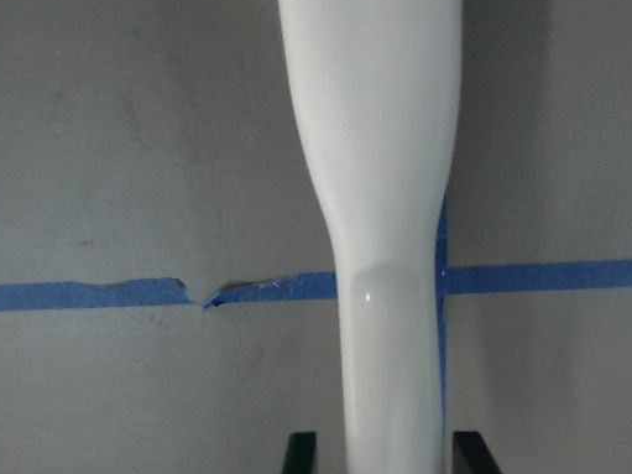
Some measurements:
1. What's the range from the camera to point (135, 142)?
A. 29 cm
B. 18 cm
B. 18 cm
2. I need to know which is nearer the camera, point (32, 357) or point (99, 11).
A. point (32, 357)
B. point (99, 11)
B. point (99, 11)
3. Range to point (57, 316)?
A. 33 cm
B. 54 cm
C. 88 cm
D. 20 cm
D. 20 cm
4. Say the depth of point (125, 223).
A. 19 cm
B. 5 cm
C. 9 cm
A. 19 cm
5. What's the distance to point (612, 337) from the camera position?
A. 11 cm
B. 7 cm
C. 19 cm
C. 19 cm
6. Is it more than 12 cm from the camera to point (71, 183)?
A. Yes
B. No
A. Yes
